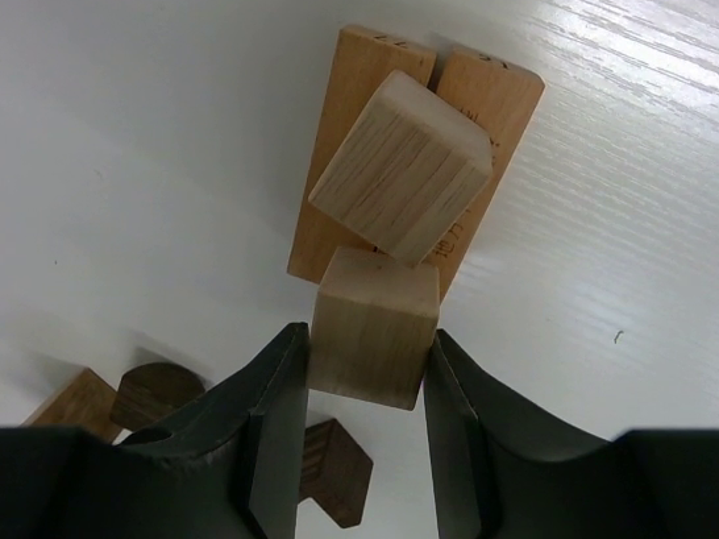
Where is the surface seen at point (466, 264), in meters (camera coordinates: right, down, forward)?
(0.034, -0.002, 0.166)

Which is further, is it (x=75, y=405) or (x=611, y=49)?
(x=75, y=405)

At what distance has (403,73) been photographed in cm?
12.4

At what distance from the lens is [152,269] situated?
0.19 meters

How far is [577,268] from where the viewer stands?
0.520 feet

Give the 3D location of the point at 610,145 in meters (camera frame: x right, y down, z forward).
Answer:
(0.069, -0.034, 0.139)

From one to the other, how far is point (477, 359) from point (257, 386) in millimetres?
108

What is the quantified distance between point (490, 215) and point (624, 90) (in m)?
0.05

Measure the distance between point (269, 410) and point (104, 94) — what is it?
125mm

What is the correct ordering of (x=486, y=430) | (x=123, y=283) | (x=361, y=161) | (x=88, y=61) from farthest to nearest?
(x=123, y=283)
(x=88, y=61)
(x=361, y=161)
(x=486, y=430)

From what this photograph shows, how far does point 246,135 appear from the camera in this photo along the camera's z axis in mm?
158

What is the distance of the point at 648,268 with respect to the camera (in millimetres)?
154

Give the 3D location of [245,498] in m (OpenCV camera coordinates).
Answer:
(-0.016, 0.031, 0.071)

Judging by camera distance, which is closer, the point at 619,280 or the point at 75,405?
the point at 619,280

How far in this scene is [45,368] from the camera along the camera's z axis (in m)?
0.23

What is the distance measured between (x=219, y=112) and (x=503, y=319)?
0.11 m

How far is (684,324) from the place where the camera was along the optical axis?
16.1cm

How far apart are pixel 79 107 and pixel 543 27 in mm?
141

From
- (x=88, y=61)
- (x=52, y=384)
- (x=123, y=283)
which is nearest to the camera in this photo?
(x=88, y=61)

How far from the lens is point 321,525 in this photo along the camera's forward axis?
25.3 centimetres

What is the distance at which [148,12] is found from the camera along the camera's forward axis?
0.14m

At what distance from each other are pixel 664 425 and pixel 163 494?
0.19 m

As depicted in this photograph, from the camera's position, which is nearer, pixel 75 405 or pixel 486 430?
pixel 486 430
